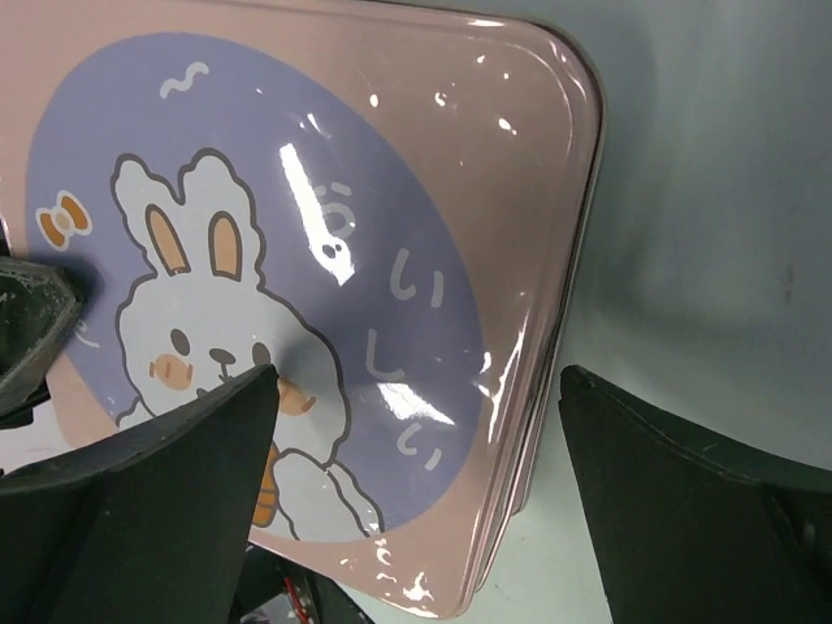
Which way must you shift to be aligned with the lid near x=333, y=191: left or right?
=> left
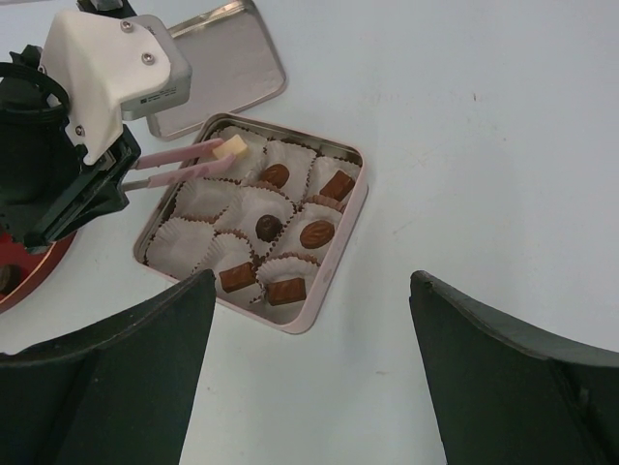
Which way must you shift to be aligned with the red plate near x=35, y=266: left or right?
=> left
